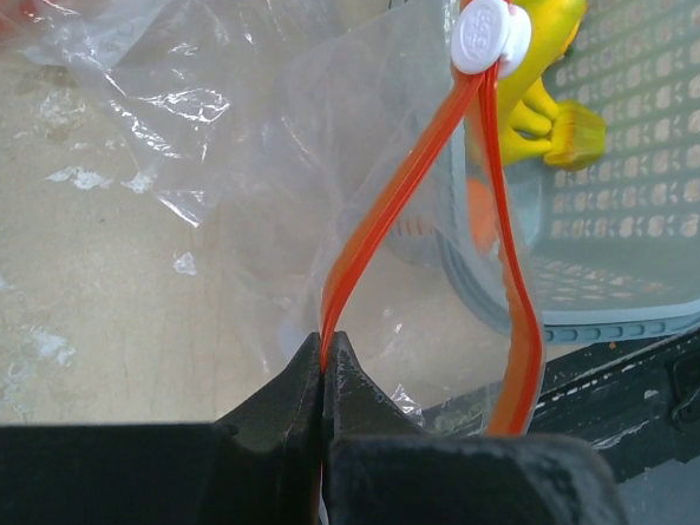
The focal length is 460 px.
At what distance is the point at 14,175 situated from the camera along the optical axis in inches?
12.51

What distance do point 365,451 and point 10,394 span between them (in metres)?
0.387

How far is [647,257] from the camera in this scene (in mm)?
310

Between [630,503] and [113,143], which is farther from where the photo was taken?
[630,503]

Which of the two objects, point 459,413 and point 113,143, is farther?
point 459,413

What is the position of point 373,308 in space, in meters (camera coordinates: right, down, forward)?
(0.020, 0.039, 0.390)

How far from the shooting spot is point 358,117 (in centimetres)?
34.2

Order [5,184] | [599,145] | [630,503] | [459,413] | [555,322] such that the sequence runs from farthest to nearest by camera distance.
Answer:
[630,503] → [459,413] → [599,145] → [5,184] → [555,322]

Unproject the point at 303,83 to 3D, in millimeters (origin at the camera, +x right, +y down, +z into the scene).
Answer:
(-36, -141, 360)

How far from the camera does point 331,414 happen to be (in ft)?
0.266

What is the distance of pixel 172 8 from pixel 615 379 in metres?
0.516

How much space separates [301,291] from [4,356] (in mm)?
215

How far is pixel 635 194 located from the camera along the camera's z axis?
32.9 cm

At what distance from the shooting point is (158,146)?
13.41 inches

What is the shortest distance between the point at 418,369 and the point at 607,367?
204mm

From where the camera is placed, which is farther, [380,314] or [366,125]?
[380,314]

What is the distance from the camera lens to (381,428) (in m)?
0.033

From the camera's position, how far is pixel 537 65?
0.240 meters

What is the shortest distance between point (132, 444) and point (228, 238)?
33.6cm

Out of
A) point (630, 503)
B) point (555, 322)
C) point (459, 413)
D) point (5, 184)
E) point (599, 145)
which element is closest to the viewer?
point (555, 322)

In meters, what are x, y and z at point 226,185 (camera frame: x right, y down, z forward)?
(-0.095, -0.059, 0.355)

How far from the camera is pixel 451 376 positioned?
1.350 ft

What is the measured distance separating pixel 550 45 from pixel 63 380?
0.380 m
